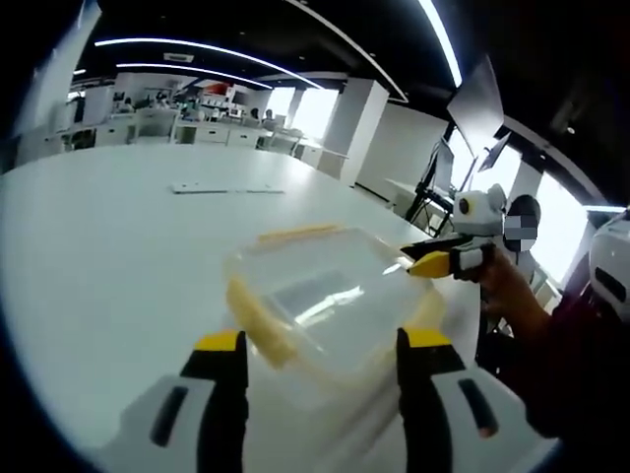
(1) Distance of the spot at pixel 194,243 from the lens?
Options: 10.0 in | 18.6 in
Solution: 10.0 in
(2) Say the depth of the thin flat strip located at 226,189.
Options: 34.0 in | 17.5 in
Solution: 17.5 in
(3) depth from camera for the spot at pixel 425,183
Options: 17.5 in | 34.4 in
Solution: 34.4 in
(4) Let me know the depth of the spot at pixel 236,183.
Options: 19.6 in | 32.2 in
Solution: 19.6 in
(5) How far is the spot at pixel 179,322 from me, looking through this camera?
Options: 5.9 in | 9.0 in | 3.9 in | 13.9 in
Solution: 5.9 in
